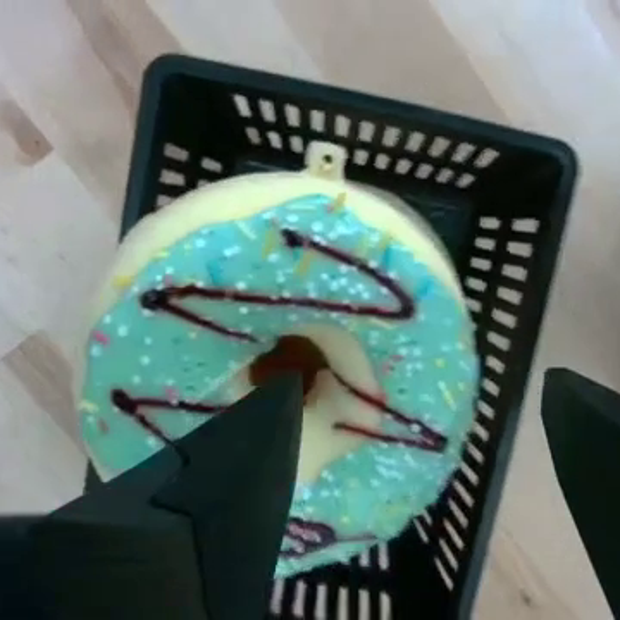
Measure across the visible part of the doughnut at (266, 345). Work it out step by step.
Physical span ≈ 7.9 cm
Opposite edges: (84, 448), (466, 299)
Apparent span = √((466 - 84)² + (448 - 299)²) = 410 px
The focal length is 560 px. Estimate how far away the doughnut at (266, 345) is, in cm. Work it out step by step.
Depth = focal length · physical span / apparent span = 560 · 7.9 / 410 = 10.8 cm
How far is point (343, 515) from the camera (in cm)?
11.5
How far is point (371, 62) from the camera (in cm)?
19.1
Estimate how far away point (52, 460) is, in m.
0.202
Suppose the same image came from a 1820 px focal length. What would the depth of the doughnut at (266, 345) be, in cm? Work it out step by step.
Depth = focal length · physical span / apparent span = 1820 · 7.9 / 410 = 35.1 cm
